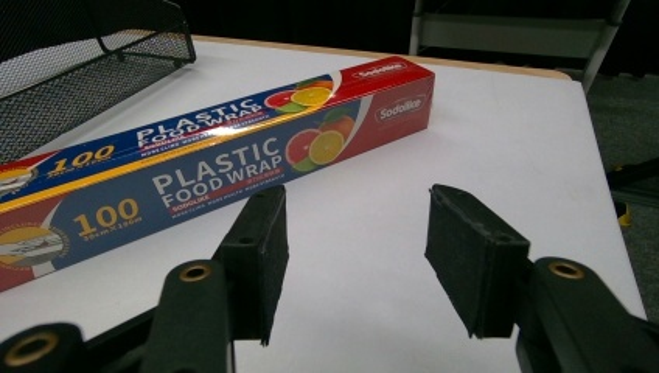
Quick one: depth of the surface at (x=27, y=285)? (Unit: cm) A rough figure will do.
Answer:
21
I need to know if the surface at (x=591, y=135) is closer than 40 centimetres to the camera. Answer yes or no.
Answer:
yes
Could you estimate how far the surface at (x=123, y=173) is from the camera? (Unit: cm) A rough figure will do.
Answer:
20
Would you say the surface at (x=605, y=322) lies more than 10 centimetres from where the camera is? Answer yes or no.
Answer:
no
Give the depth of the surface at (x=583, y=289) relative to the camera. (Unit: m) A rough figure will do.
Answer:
0.06
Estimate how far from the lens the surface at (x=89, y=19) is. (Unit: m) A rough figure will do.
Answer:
0.47
